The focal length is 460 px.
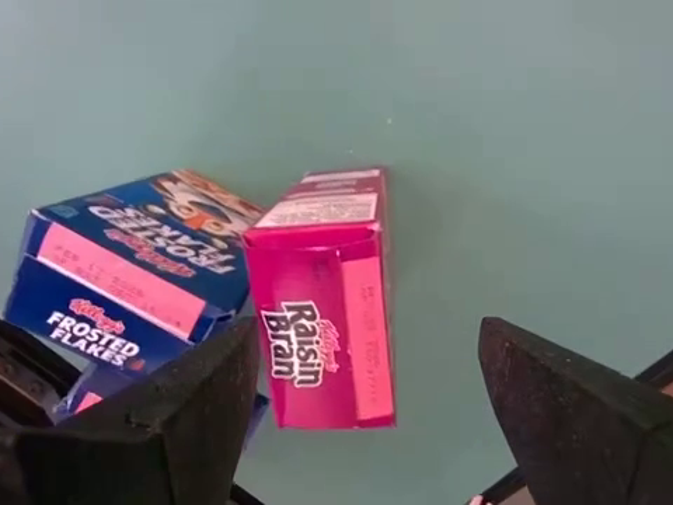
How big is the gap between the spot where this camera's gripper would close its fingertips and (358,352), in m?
0.03

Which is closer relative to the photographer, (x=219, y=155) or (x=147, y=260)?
(x=147, y=260)

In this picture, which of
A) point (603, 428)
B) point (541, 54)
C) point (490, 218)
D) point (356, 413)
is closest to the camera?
point (603, 428)

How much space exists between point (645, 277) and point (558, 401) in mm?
220

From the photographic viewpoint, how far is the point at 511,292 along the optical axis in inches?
10.24

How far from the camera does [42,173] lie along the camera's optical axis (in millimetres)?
259

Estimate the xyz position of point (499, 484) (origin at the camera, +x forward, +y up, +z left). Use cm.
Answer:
(30.8, -15.9, -11.1)

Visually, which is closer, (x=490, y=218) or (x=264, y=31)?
(x=264, y=31)

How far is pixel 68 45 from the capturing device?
23.5cm

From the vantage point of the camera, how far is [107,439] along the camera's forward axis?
4.7cm

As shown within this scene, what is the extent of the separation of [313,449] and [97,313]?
0.685 feet

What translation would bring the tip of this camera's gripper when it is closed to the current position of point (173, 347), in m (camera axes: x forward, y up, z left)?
(0.038, -0.011, 0.062)

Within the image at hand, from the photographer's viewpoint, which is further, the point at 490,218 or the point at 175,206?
the point at 490,218

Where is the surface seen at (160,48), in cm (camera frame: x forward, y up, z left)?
(23.3, 10.5, 9.1)

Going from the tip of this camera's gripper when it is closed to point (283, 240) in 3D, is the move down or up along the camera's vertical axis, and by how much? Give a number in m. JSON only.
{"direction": "up", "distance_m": 0.024}

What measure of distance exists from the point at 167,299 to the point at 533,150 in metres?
0.19

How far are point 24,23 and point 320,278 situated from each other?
225mm

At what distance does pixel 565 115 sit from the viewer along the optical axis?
0.747 ft

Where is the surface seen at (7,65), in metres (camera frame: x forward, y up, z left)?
(0.240, 0.101, 0.177)

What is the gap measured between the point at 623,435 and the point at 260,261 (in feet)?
0.33

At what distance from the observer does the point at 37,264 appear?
143 mm

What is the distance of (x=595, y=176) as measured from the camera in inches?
9.27

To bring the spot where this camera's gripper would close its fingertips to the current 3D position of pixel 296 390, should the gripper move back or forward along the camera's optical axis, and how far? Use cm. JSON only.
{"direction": "forward", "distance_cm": 3.7}

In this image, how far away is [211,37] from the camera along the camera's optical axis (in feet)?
0.75

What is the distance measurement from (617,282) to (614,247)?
0.83 inches

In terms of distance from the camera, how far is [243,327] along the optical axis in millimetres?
98

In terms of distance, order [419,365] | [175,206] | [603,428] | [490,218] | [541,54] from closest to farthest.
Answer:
[603,428] → [175,206] → [541,54] → [490,218] → [419,365]
